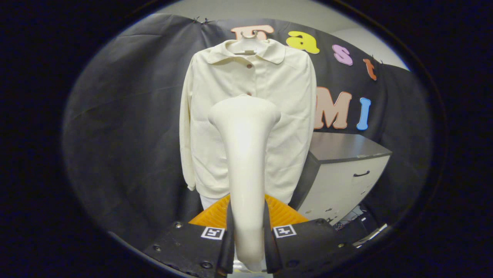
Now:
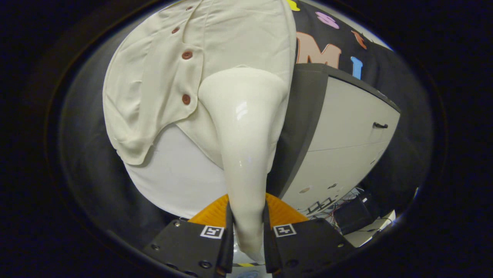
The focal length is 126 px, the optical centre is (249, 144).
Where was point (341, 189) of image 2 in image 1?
[338, 212]
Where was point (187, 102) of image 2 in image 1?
hidden
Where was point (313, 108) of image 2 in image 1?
[313, 177]
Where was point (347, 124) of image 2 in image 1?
[333, 179]
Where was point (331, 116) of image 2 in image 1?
[322, 178]
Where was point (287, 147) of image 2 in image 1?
[301, 190]
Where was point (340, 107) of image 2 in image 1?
[327, 174]
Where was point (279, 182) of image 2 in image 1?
[295, 207]
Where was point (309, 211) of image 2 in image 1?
hidden
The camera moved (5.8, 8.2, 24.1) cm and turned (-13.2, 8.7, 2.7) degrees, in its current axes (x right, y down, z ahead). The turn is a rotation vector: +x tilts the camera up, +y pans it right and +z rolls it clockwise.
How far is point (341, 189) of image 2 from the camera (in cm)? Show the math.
Same point in image 1: (338, 212)
Lens distortion: too large to triangulate
Estimated depth ~ 43.4 cm
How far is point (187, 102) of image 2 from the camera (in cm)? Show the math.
Same point in image 1: hidden, so can't triangulate
Estimated depth ~ 14.2 cm
